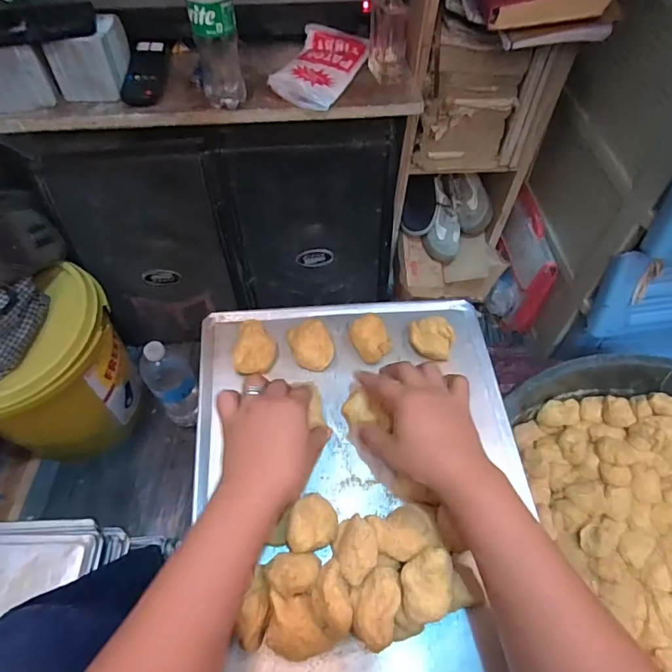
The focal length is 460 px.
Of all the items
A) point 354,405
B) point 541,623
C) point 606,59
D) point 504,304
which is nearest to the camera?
point 541,623

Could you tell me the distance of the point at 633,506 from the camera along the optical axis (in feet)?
2.464

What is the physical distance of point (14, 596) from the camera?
55.2 cm

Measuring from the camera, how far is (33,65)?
22.67 inches

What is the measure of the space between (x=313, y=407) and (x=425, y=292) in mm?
522

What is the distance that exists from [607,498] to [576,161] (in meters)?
0.565

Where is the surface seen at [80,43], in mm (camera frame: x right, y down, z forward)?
(-314, -360, 572)

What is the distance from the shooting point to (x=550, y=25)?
0.561 meters

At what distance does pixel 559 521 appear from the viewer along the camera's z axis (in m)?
0.748

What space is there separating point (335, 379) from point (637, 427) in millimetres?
600

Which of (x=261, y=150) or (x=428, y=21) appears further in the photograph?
(x=261, y=150)

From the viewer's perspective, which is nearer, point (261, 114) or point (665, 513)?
point (261, 114)

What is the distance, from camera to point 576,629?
0.316 metres

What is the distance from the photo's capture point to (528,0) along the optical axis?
0.540 meters

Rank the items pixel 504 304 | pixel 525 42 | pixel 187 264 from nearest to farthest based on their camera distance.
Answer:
pixel 525 42
pixel 187 264
pixel 504 304

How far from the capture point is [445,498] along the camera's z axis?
37.9cm

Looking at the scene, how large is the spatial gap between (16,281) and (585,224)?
907 millimetres

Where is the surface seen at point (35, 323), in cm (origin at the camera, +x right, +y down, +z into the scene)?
(-44.8, -1.9, 69.1)

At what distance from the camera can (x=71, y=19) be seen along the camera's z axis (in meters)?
0.659

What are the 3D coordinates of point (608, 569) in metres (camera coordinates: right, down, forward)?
(0.416, 0.356, 0.709)

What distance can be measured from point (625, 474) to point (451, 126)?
0.634 meters

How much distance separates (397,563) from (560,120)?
79.4cm

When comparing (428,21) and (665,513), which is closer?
(428,21)
